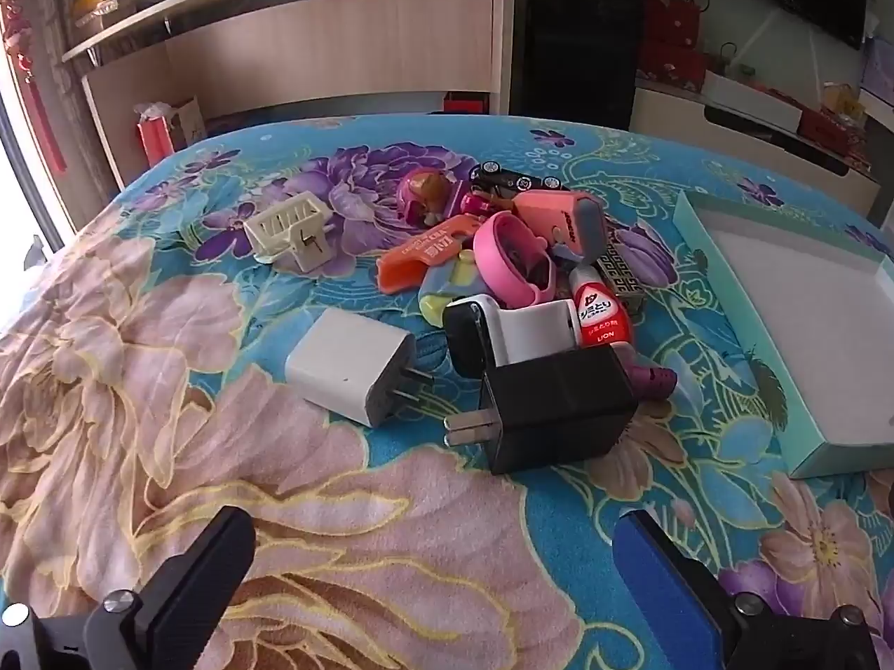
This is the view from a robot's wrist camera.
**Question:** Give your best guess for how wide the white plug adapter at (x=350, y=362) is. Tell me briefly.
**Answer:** Roughly 48 mm.

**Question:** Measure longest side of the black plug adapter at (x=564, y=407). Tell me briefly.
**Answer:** around 67 mm

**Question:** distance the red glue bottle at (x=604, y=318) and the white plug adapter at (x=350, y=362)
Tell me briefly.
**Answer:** Best guess: 118 mm.

